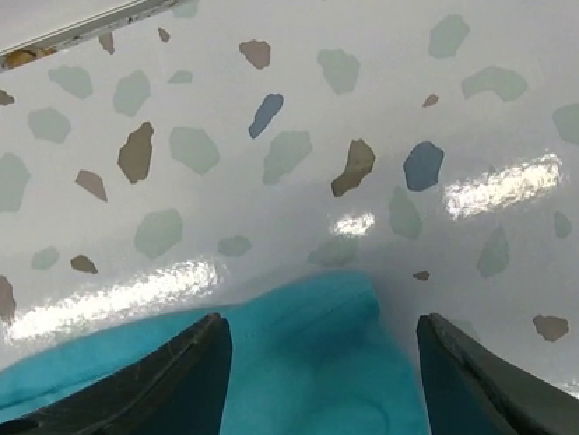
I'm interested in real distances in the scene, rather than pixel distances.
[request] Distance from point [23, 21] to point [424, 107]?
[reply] The direct distance between point [424, 107] and point [23, 21] works out to 15.2 cm.
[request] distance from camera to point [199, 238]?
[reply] From the lens, point [199, 238] is about 19.0 cm away.
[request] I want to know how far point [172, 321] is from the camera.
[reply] Point [172, 321] appears at a camera distance of 19.2 cm.
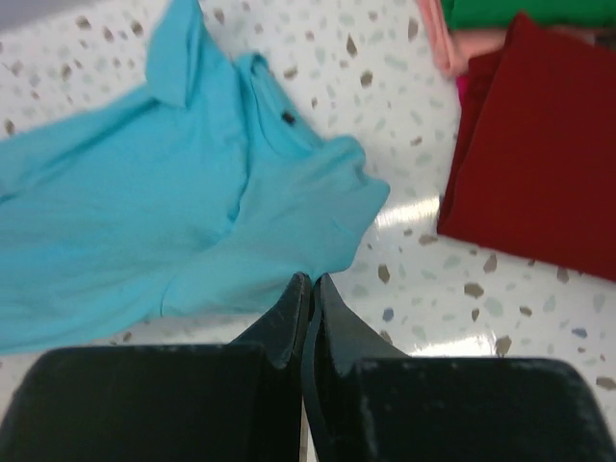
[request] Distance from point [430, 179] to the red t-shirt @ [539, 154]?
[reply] The direct distance between the red t-shirt @ [539, 154] and point [430, 179] works out to 10.9 cm.
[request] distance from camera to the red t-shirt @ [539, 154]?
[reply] From the lens, the red t-shirt @ [539, 154] is about 36.1 cm away.
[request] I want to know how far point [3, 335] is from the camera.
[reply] Point [3, 335] appears at a camera distance of 43.0 cm.
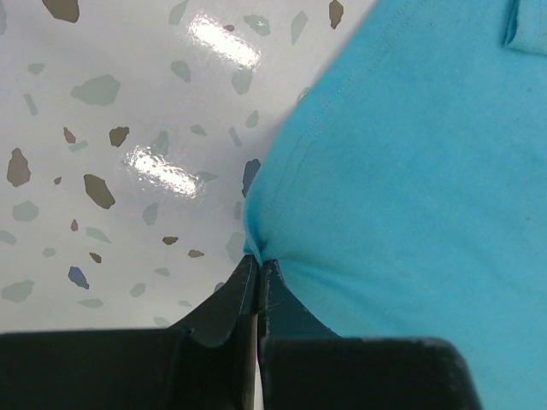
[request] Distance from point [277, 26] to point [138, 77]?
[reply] The direct distance between point [138, 77] and point [277, 26] works out to 7.4 cm.
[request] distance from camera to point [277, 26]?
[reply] From the lens, point [277, 26] is about 16.3 cm away.
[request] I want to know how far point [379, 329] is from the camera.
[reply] Point [379, 329] appears at a camera distance of 21.5 cm.
